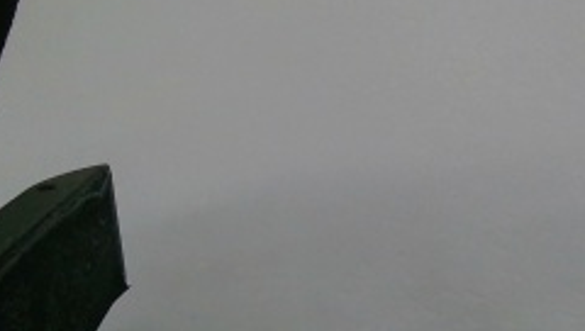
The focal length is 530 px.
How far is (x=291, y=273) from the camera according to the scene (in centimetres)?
15.8

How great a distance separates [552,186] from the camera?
0.164 meters

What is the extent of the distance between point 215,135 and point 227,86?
2.8 centimetres

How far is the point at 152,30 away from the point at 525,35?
0.165m

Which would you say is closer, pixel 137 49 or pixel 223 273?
pixel 223 273

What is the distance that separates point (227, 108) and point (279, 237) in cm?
6.6

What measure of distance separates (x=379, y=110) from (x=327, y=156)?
0.029 meters

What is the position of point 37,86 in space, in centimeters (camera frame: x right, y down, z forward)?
(-10.8, -3.4, 23.3)

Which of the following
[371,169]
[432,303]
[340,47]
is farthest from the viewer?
[340,47]

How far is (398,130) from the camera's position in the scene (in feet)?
0.621

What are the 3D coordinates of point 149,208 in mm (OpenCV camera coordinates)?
(-48, 14, 182)

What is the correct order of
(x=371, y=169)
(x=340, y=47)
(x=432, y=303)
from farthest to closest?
(x=340, y=47), (x=371, y=169), (x=432, y=303)

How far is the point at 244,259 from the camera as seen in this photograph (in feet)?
0.535

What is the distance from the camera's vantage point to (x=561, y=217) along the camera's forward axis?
156 millimetres

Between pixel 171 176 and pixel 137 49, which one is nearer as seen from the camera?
pixel 171 176

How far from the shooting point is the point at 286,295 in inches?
6.02

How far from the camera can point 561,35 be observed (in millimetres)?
211

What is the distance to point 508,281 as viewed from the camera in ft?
0.475

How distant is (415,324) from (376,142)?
6.9 centimetres

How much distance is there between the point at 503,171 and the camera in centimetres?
17.0

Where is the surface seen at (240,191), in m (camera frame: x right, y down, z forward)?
(-0.017, 0.009, 0.181)

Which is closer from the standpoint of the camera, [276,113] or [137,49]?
[276,113]

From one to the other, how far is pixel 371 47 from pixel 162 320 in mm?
137
